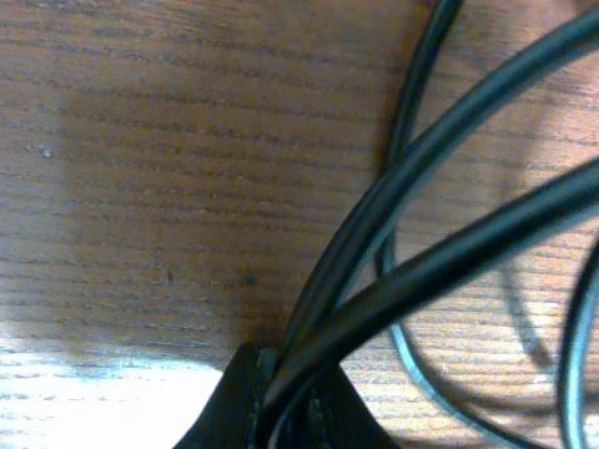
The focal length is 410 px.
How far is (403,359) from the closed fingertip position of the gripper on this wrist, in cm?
3.2

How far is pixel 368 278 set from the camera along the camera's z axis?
3.65 inches

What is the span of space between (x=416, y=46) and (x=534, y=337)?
0.083 m

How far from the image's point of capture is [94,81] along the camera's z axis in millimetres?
71

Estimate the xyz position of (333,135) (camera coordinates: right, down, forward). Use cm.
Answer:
(0.7, -1.8, 8.3)

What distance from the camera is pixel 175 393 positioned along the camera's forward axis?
0.093 m

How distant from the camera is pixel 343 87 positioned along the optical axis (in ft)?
0.265

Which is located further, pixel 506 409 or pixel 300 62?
pixel 506 409

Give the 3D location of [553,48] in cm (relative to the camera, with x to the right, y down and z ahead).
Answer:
(5.2, -3.6, 8.4)

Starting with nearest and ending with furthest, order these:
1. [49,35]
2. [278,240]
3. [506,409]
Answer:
[49,35], [278,240], [506,409]

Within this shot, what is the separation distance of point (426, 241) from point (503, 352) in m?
0.043

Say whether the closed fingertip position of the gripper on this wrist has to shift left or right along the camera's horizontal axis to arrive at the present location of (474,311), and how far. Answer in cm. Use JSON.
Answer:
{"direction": "right", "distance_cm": 4.9}

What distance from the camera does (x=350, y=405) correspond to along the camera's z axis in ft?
0.216

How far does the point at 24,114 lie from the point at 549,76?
4.16 inches

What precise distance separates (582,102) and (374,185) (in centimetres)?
5.1

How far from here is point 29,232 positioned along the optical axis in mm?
76

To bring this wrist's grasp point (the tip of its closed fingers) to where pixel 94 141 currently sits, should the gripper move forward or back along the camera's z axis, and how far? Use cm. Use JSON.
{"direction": "back", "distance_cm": 2.1}

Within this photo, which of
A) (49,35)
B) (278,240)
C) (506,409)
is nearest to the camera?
(49,35)

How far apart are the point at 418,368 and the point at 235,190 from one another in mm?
67

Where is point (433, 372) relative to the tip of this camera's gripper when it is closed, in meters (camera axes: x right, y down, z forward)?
(0.040, 0.005, 0.012)

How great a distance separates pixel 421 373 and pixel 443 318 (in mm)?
16

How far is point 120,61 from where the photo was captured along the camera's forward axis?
71mm

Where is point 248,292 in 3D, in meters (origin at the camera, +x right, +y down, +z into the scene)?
(-0.011, 0.015, 0.090)

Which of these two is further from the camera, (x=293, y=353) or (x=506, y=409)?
(x=506, y=409)

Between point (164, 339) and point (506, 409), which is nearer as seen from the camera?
point (164, 339)

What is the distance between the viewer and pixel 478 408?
0.376ft

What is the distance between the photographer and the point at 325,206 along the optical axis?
87 mm
